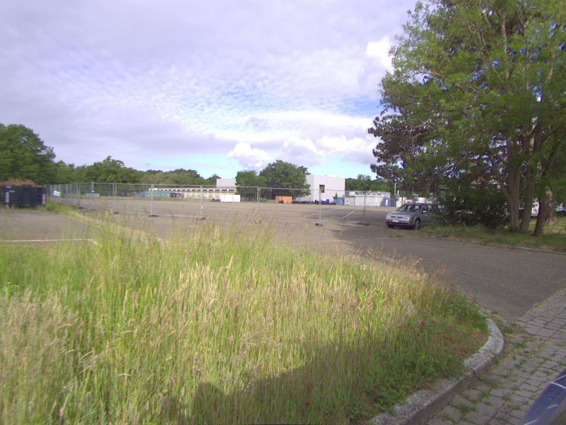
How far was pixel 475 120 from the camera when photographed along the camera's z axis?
13.7 metres

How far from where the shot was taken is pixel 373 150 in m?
26.5

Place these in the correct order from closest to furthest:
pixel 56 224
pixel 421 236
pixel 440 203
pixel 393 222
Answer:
pixel 56 224 → pixel 421 236 → pixel 440 203 → pixel 393 222

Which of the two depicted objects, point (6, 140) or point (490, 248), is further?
point (6, 140)

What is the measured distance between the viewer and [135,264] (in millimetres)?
5009

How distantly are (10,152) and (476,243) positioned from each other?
7310 cm

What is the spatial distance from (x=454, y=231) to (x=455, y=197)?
213 cm

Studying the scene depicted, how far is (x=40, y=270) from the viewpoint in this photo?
177 inches

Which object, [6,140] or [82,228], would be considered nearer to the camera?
[82,228]

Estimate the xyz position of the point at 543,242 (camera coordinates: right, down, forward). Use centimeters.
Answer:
(935, 103, 1268)

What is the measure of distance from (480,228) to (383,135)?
10535mm

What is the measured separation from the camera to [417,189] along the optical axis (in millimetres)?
23651

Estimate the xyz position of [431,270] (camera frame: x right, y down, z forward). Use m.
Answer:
(3.29, 1.23, 7.83)

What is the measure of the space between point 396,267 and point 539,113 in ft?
28.5

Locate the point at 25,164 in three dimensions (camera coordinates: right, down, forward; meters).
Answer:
(-56.65, -10.10, 76.68)

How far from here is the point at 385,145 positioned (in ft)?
76.6

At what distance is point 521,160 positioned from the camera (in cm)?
1488

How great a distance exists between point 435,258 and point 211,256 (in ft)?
21.6

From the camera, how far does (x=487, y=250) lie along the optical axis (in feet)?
37.1

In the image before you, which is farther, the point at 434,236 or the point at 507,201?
the point at 507,201

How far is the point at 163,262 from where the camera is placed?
17.3 ft

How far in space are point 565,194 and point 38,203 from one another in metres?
41.4

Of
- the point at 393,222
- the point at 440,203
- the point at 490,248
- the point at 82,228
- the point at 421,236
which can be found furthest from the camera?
the point at 393,222
